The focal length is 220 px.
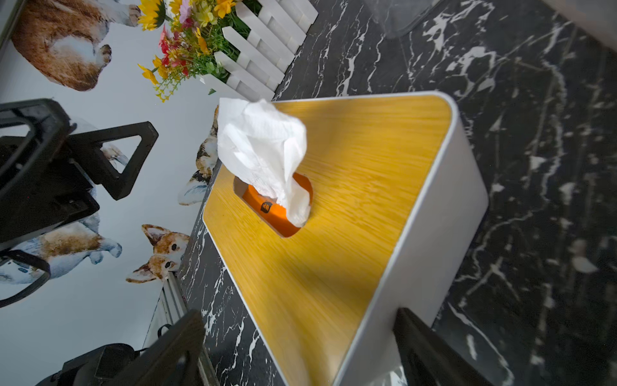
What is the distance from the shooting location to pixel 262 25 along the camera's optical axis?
361mm

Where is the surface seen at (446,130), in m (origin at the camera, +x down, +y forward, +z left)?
(-0.023, 0.081, -0.055)

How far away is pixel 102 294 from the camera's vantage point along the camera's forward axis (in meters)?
0.525

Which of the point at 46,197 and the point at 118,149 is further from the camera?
the point at 118,149

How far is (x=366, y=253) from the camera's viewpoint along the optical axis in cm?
8.6

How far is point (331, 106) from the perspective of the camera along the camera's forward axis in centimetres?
13.3

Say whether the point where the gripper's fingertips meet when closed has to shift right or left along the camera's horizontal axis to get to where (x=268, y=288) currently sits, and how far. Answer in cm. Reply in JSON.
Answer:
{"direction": "left", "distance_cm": 1.8}

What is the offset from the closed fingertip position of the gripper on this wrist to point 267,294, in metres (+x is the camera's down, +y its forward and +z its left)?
(-0.001, 0.021, 0.018)

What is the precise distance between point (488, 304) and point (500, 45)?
0.168 metres

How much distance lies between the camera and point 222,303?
0.343m

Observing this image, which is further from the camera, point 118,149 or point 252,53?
point 118,149

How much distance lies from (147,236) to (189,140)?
0.859 feet

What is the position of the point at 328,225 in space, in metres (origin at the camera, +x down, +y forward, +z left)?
(0.014, 0.104, -0.014)

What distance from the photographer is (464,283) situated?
134 mm

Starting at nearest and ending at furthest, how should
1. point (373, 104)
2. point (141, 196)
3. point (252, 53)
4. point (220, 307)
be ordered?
point (373, 104), point (220, 307), point (252, 53), point (141, 196)

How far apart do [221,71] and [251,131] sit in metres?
0.338

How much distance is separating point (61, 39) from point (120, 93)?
119 mm

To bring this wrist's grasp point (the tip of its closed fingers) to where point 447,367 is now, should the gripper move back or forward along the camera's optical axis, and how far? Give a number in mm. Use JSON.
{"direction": "back", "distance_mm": 33}

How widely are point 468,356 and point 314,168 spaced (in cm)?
13.4

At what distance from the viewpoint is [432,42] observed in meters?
0.199

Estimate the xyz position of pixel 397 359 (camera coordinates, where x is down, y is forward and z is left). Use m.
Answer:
(0.077, 0.109, -0.050)

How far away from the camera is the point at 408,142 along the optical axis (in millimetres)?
91

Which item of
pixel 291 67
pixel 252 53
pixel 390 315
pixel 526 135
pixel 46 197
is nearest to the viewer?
pixel 390 315

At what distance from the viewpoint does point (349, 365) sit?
78mm

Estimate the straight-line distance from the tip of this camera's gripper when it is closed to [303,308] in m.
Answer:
0.004

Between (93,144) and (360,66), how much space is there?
0.305m

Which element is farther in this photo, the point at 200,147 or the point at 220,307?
the point at 200,147
